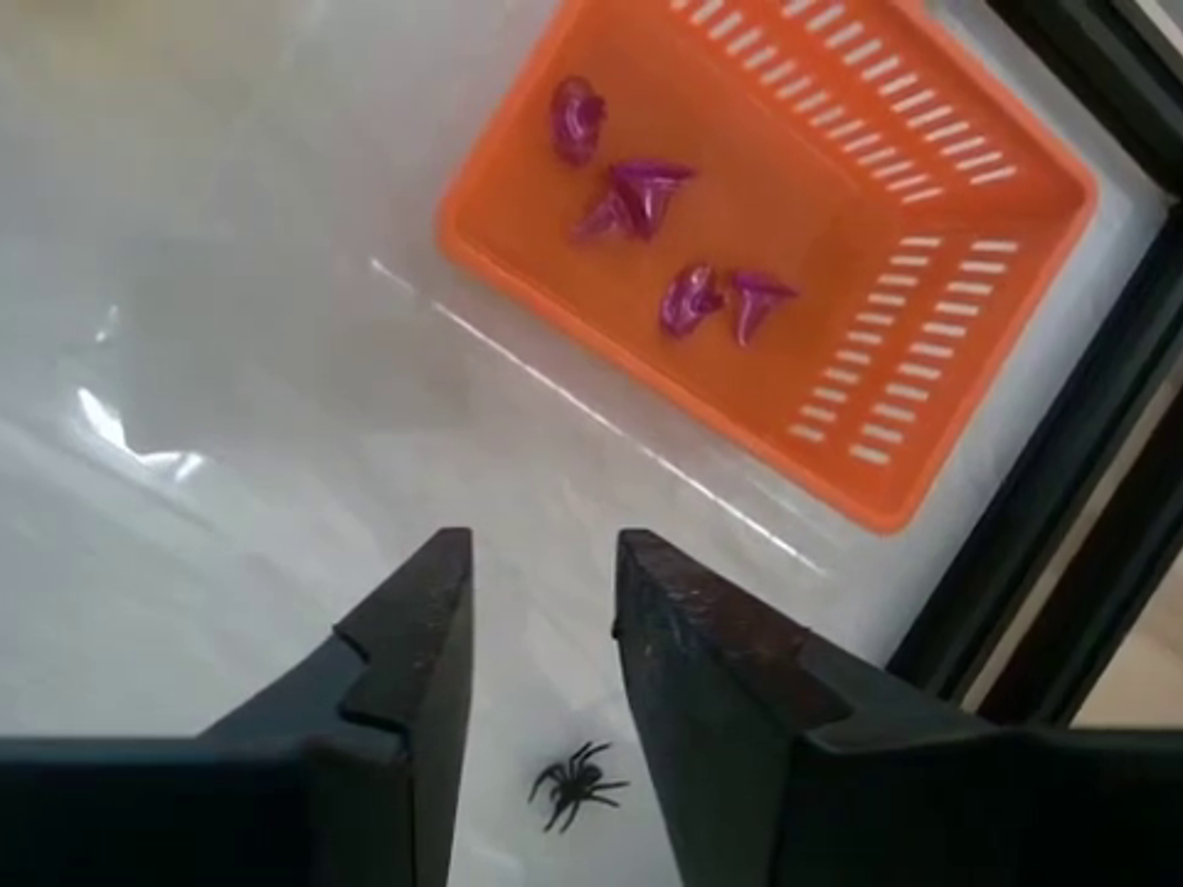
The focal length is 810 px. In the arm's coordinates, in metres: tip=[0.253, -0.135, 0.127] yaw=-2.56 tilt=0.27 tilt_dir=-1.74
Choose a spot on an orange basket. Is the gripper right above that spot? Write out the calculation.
Orange basket: pixel (784, 272)
Where the gripper would land: (438, 428)
Gap right in the image ~ 0.112 m
Gap up in the image ~ 0.046 m
Image right, in the arm's axes = (cos(yaw), sin(yaw)) = (cos(-2.56), sin(-2.56)) = (-0.836, -0.549)
Image up, in the arm's axes = (-sin(yaw), cos(yaw)) = (0.549, -0.836)
Move = gap right * image right + gap up * image up = 0.112 * (-0.836, -0.549) + 0.046 * (0.549, -0.836) = (-0.068, -0.100) m
Goal = tip + move = (0.253, -0.135) + (-0.068, -0.100) = (0.185, -0.235) m
Length of the move = sqrt((-0.068)**2 + (-0.100)**2) = 0.121 m
Lined up (within 0.02 m)? 0.121 >= 0.02, so no
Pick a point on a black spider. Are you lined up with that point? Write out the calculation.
Black spider: pixel (580, 787)
Where the gripper would land: (438, 428)
Gap right in the image ~ 0.048 m
Gap up in the image ~ -0.126 m
Image right, in the arm's axes = (cos(yaw), sin(yaw)) = (cos(-2.56), sin(-2.56)) = (-0.836, -0.549)
Image up, in the arm's axes = (-sin(yaw), cos(yaw)) = (0.549, -0.836)
Move = gap right * image right + gap up * image up = 0.048 * (-0.836, -0.549) + (-0.126) * (0.549, -0.836) = (-0.109, 0.079) m
Goal = tip + move = (0.253, -0.135) + (-0.109, 0.079) = (0.144, -0.056) m
Length of the move = sqrt((-0.109)**2 + 0.079**2) = 0.135 m
Lined up (within 0.02 m)? 0.135 >= 0.02, so no
